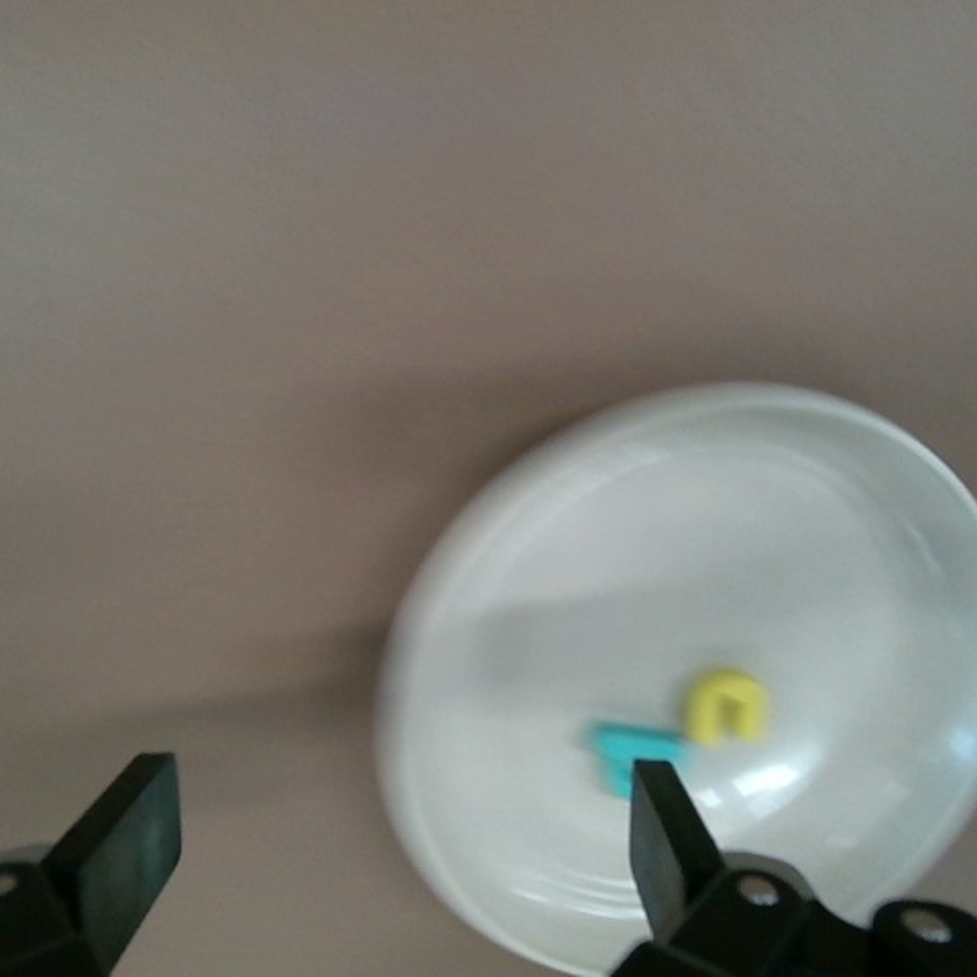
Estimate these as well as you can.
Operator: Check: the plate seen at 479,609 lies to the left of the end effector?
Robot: No
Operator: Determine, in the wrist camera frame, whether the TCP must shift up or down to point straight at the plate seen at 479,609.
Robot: Shift up.
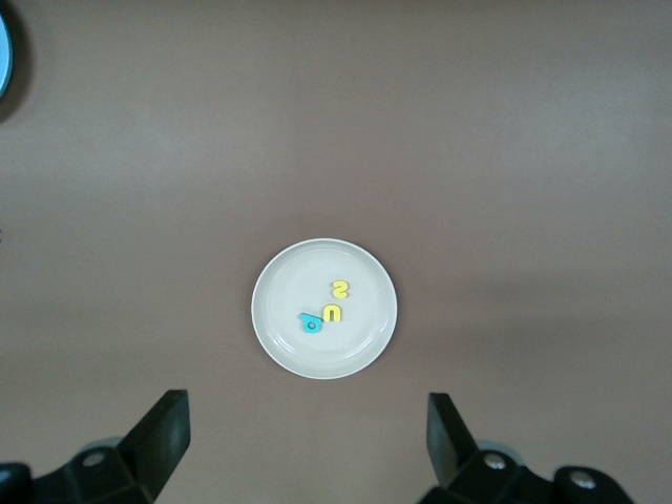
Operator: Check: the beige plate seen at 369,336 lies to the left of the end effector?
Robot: No
